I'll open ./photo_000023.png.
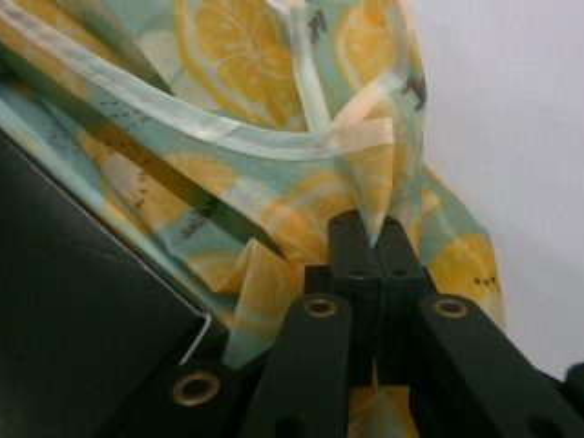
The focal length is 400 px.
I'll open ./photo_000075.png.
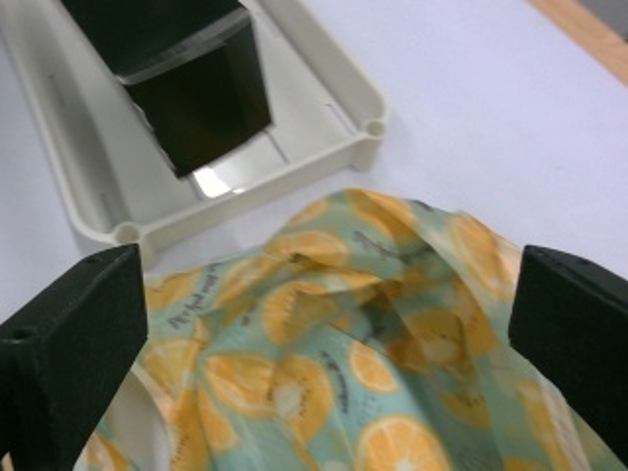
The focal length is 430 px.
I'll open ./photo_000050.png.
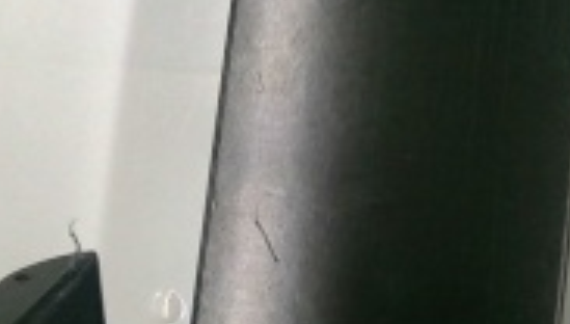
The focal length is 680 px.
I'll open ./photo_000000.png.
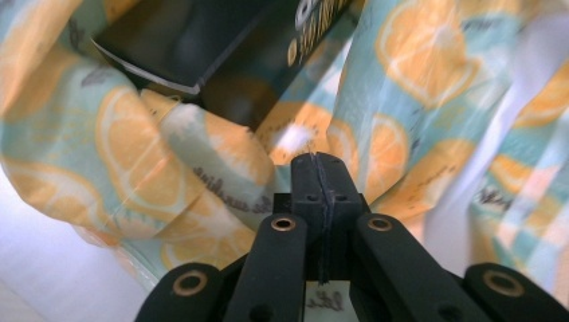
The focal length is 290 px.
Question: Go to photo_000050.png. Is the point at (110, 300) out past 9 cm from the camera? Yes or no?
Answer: yes

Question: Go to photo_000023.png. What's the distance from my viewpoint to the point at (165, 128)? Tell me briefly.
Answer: About 12.3 cm.

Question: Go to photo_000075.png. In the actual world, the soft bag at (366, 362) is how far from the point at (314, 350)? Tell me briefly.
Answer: Around 3.0 cm.

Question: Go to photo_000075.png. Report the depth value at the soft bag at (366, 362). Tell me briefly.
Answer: Depth: 24.2 cm.

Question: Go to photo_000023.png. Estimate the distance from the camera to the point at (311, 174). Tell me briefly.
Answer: Around 11.5 cm.

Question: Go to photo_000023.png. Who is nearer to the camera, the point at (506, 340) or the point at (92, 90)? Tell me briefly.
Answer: That's the point at (506, 340).

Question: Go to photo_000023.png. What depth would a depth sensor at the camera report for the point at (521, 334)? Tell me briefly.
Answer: That's 12.0 cm.

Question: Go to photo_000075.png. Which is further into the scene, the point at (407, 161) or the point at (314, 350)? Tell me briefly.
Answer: The point at (407, 161) is further.

